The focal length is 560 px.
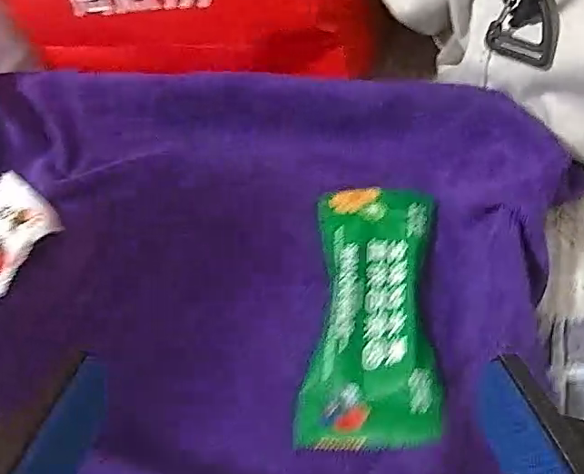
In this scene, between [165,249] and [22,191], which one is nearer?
[165,249]

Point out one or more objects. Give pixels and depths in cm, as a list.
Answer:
- purple towel (192, 229): 28.1 cm

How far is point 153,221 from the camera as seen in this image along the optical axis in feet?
0.94

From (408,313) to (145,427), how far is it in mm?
120

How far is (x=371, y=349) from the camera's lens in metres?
0.22

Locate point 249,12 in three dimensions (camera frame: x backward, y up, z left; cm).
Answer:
(-26.6, 11.4, 2.2)

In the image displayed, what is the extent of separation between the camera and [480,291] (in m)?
0.21

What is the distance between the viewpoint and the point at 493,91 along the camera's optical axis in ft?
0.80

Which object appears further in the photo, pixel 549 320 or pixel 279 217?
pixel 279 217

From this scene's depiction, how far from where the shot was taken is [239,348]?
23.7 centimetres

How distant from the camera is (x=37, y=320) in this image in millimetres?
263

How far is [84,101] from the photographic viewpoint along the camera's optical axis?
0.33 m

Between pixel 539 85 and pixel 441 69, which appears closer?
pixel 539 85

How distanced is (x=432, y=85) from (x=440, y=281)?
0.10 m

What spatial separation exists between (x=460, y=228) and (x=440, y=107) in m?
0.06

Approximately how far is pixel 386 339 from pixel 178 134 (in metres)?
0.17

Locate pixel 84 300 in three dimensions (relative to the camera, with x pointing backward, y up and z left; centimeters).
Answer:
(-26.6, -3.2, 10.4)

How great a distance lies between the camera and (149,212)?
0.955 feet
